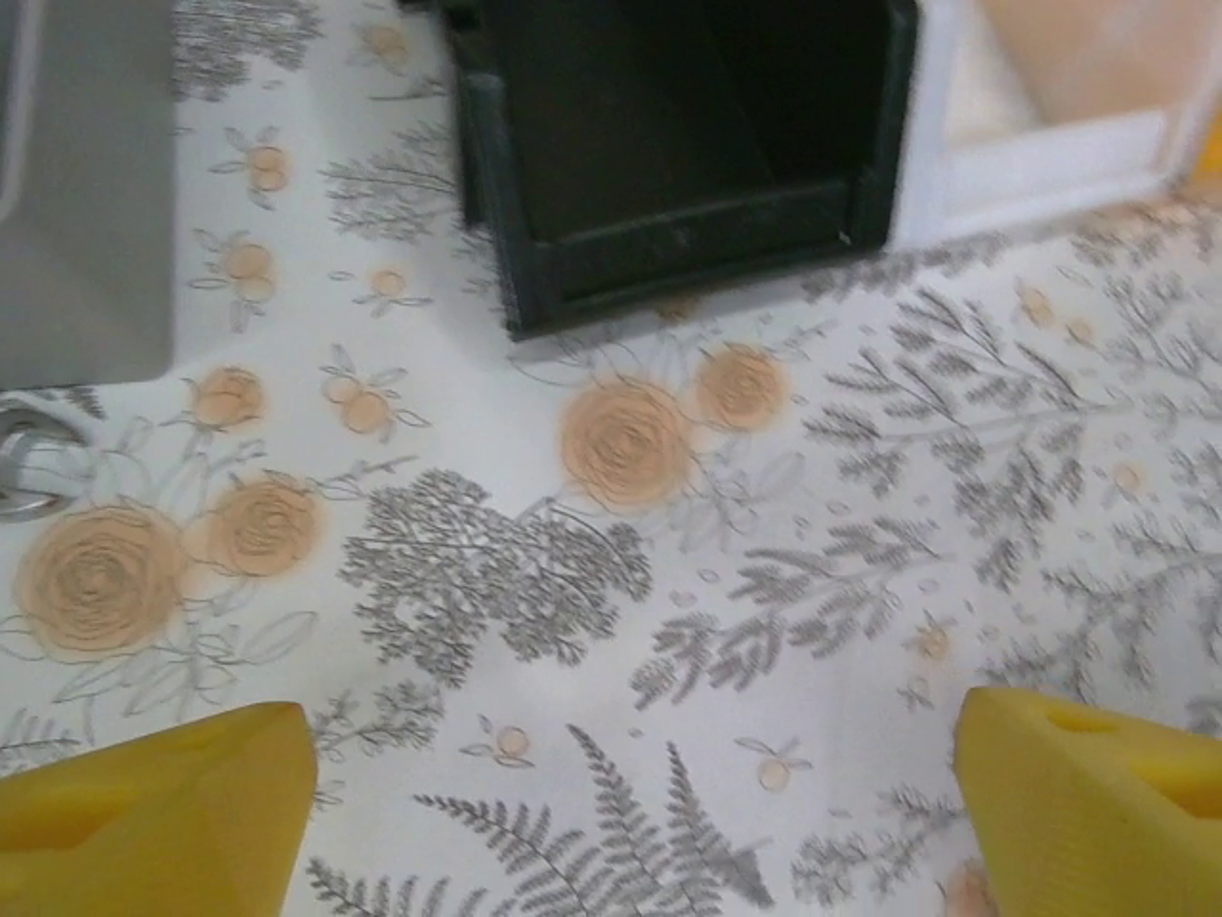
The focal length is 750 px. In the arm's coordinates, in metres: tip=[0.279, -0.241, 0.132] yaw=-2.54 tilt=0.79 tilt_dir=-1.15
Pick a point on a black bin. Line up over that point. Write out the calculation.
Black bin: pixel (669, 155)
Where the gripper would land: (554, 718)
Gap right in the image ≈ 0.036 m
Gap up in the image ≈ 0.183 m
Image right, in the arm's axes = (cos(yaw), sin(yaw)) = (cos(-2.54), sin(-2.54)) = (-0.824, -0.566)
Image up, in the arm's axes = (-sin(yaw), cos(yaw)) = (0.566, -0.824)
Move = gap right × image right + gap up × image up = 0.036 × (-0.824, -0.566) + 0.183 × (0.566, -0.824) = (0.074, -0.171) m
New position = tip + move = (0.279, -0.241) + (0.074, -0.171) = (0.353, -0.412) m
Distance to move = √(0.074² + (-0.171)²) = 0.186 m
Lined up already (within 0.02 m)? 0.186 ≥ 0.02, so no
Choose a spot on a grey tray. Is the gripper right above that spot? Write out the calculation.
Grey tray: pixel (77, 191)
Where the gripper would land: (554, 718)
Gap right in the image ≈ -0.111 m
Gap up in the image ≈ 0.109 m
Image right, in the arm's axes = (cos(yaw), sin(yaw)) = (cos(-2.54), sin(-2.54)) = (-0.824, -0.566)
Image up, in the arm's axes = (-sin(yaw), cos(yaw)) = (0.566, -0.824)
Move = gap right × image right + gap up × image up = -0.111 × (-0.824, -0.566) + 0.109 × (0.566, -0.824) = (0.153, -0.027) m
New position = tip + move = (0.279, -0.241) + (0.153, -0.027) = (0.432, -0.268) m
Distance to move = √(0.153² + (-0.027)²) = 0.155 m
Lined up (within 0.02 m)? 0.155 ≥ 0.02, so no
